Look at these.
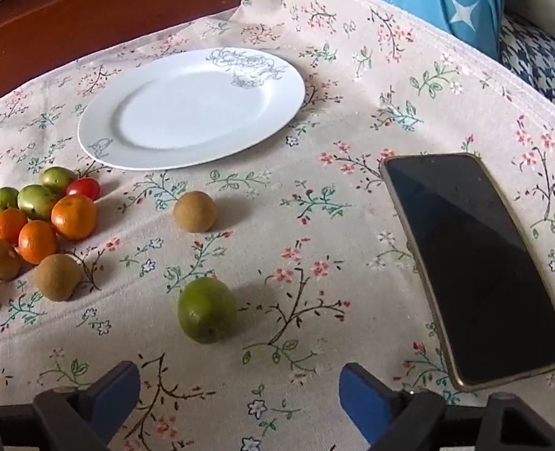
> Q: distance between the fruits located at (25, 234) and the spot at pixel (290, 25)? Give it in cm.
38
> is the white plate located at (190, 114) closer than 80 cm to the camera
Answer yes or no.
Yes.
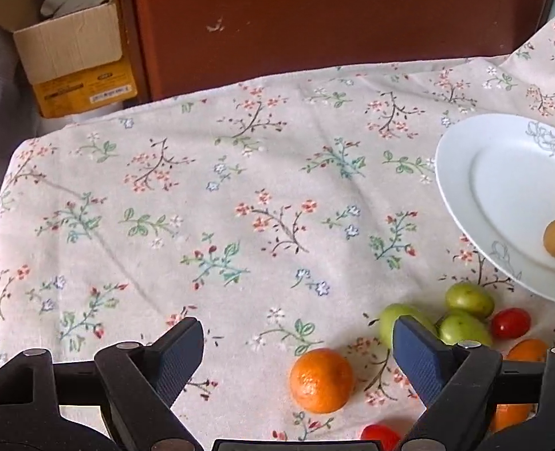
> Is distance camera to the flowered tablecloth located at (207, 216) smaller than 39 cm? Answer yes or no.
Yes.
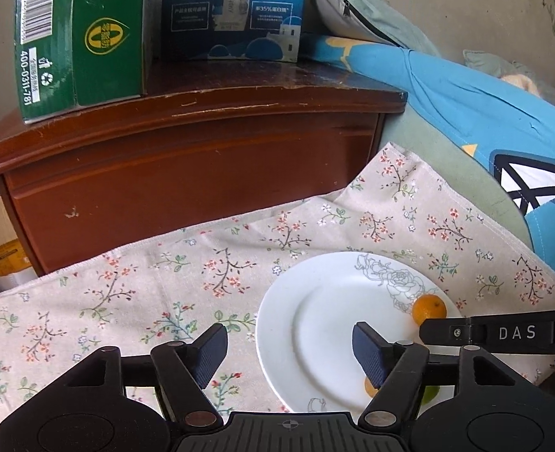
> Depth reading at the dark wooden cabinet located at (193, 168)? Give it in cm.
30
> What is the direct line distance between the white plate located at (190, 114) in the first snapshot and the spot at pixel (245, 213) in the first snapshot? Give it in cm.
14
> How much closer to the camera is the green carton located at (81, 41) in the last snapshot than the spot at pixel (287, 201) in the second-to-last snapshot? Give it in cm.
13
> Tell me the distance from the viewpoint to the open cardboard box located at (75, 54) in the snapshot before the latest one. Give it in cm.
42
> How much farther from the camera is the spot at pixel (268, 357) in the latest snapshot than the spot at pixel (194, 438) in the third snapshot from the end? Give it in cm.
5
